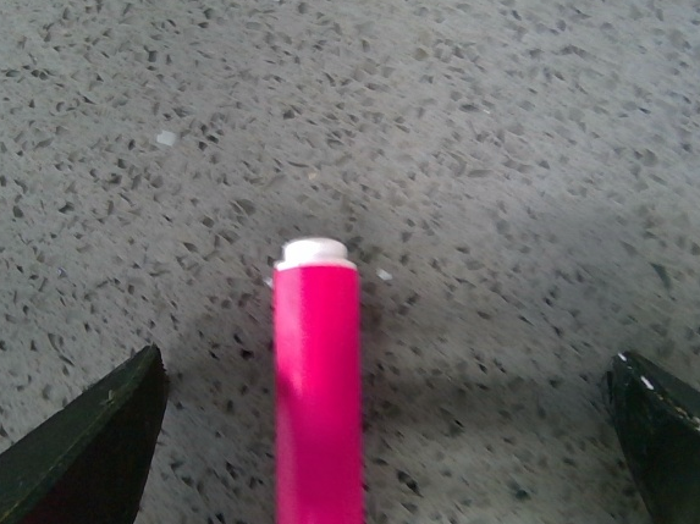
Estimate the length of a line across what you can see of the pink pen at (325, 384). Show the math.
True size: about 1.6 cm
Edges: (276, 386), (359, 384)
Apparent size = sqrt((359 - 276)^2 + (386 - 384)^2) = 83 px
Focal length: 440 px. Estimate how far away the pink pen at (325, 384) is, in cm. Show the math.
Depth = focal length * true size / apparent size = 440 * 1.6 / 83 = 8.5 cm
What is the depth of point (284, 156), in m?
0.106
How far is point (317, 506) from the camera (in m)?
0.080
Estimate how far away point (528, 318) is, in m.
0.097
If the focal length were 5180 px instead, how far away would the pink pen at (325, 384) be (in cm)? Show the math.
Depth = focal length * true size / apparent size = 5180 * 1.6 / 83 = 99.9 cm
